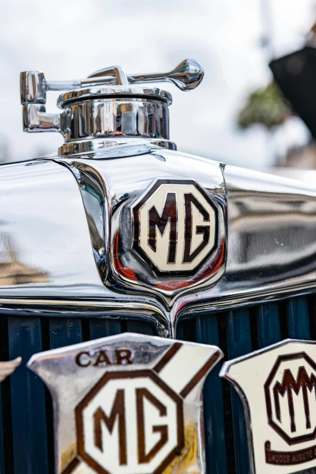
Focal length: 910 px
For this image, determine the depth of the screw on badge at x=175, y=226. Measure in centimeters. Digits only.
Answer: 54.4
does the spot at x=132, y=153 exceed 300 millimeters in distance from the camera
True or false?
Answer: true
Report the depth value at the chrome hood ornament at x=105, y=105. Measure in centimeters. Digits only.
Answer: 61.5
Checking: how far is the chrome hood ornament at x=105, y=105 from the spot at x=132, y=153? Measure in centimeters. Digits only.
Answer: 4.7
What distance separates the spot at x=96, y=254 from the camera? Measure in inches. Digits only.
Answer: 21.8
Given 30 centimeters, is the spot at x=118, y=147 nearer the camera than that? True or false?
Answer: false
